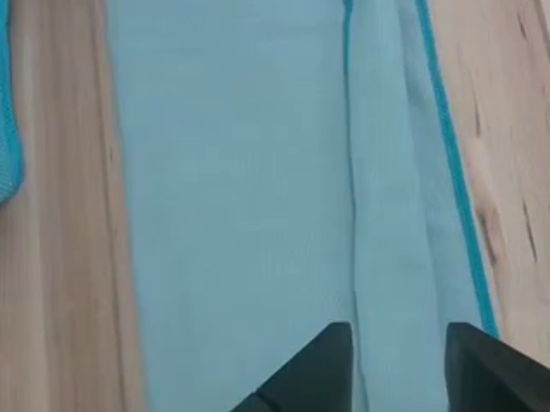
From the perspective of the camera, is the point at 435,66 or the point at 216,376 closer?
the point at 216,376

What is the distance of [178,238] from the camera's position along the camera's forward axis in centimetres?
27.2

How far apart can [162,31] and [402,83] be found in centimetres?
12.4

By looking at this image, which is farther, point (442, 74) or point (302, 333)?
point (442, 74)

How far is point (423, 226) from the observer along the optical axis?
0.260 metres

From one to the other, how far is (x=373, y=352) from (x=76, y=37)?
0.216 meters

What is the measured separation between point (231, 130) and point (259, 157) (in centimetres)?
2.0

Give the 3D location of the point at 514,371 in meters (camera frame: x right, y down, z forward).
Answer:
(0.035, 0.024, 0.076)

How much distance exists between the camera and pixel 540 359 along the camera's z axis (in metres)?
0.239

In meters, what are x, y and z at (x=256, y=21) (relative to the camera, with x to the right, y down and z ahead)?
(-0.008, -0.093, 0.294)

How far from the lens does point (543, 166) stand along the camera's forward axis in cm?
26.0

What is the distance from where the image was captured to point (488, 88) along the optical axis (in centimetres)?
27.3

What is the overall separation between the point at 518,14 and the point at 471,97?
5.3 centimetres

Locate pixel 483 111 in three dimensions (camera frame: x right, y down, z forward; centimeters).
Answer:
(10.4, -4.7, 27.1)

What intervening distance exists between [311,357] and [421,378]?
17.7cm

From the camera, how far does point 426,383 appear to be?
0.794ft

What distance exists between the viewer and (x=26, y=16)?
310mm

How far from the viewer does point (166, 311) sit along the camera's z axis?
0.866 ft

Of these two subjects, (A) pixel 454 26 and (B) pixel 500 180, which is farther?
(A) pixel 454 26

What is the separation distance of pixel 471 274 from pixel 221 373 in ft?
0.407

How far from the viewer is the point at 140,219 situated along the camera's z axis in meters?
0.276
